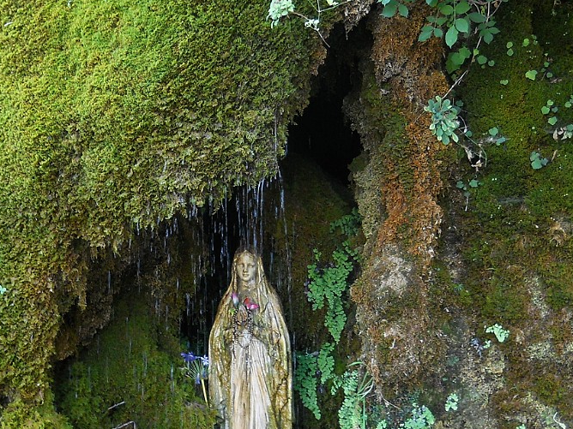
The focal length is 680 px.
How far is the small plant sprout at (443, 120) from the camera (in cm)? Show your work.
Endpoints: (437, 95), (450, 143)
Physical size ≈ 28.3 cm
Apparent size = √((450 − 437)² + (143 − 95)²) = 50 px
Depth = focal length × physical size / apparent size = 680 × 28.3 / 50 = 384.9 cm
